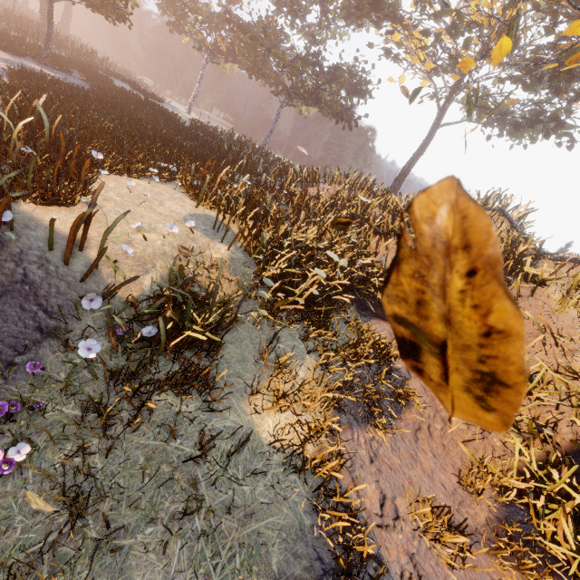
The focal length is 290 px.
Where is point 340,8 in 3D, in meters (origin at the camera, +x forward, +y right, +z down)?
(26.16, 4.54, -25.38)

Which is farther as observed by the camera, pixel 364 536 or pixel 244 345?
pixel 244 345

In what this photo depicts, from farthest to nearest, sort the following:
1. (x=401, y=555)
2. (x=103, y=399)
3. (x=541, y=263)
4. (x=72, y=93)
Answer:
(x=72, y=93) → (x=541, y=263) → (x=401, y=555) → (x=103, y=399)

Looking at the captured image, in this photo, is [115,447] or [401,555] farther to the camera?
[401,555]

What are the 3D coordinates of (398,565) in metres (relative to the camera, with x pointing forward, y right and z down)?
(4.02, 1.50, 3.81)

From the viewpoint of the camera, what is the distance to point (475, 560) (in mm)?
4559

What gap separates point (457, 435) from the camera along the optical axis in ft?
21.7

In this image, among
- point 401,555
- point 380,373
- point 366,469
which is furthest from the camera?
point 380,373

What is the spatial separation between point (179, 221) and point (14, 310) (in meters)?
4.09

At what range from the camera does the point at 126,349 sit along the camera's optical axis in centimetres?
430

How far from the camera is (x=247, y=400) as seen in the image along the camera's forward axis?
460 centimetres

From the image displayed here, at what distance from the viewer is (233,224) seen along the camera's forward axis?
339 inches

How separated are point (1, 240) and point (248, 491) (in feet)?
15.5

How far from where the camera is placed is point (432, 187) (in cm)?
33

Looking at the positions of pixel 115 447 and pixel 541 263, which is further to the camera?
pixel 541 263

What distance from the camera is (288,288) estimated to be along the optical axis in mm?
6926

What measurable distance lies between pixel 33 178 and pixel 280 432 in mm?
6407

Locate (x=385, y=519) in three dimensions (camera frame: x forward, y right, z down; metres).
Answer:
(4.49, 1.48, 3.56)

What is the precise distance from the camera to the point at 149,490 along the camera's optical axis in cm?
316

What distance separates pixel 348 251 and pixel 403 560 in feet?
24.9

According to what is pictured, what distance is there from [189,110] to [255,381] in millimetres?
43657

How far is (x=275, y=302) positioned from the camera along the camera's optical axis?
7145 mm

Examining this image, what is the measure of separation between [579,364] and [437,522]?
527cm
